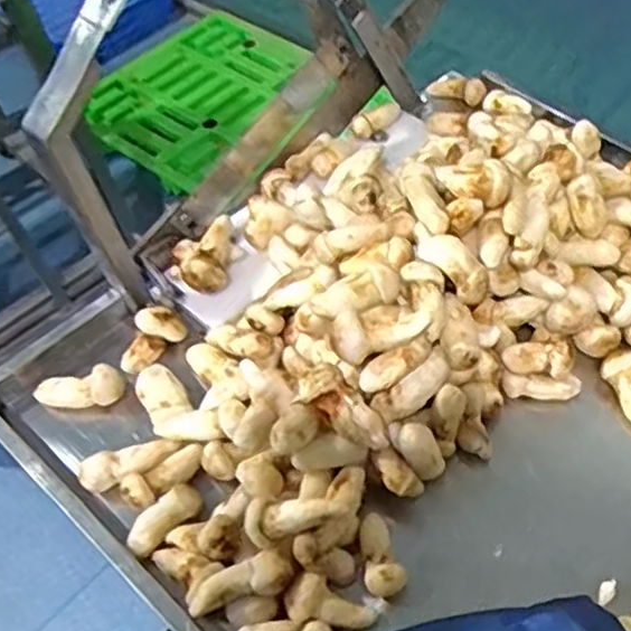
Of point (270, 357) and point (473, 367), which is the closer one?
point (473, 367)

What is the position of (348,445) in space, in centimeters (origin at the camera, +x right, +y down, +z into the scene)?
(2.4, 9.1, 52.0)

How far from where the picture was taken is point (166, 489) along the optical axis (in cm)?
56.8

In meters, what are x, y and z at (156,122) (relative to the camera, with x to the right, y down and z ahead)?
(-0.357, -0.441, 1.846)

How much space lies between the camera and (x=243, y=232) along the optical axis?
2.292 ft

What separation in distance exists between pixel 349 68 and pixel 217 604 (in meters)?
0.499

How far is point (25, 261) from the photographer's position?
1871 mm

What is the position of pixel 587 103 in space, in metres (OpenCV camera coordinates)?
(0.654, -0.509, 1.763)

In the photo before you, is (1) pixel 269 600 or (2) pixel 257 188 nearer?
(1) pixel 269 600

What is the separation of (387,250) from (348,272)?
0.119ft

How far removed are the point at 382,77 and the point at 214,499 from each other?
435mm

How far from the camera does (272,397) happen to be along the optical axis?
0.548 metres

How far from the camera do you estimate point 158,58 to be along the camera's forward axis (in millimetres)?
1865

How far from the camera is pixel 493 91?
77.0 centimetres

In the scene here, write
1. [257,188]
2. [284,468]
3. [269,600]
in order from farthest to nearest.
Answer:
1. [257,188]
2. [284,468]
3. [269,600]

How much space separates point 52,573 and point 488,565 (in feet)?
3.495

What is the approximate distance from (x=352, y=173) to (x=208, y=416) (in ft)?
0.879

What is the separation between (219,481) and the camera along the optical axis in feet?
1.891

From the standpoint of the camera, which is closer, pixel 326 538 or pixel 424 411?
pixel 326 538

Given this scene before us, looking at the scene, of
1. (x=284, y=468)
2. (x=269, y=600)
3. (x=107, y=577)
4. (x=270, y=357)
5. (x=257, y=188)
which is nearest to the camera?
(x=269, y=600)

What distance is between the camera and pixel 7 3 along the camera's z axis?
120.0cm

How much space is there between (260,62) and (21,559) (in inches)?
49.60

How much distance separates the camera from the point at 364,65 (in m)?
0.743
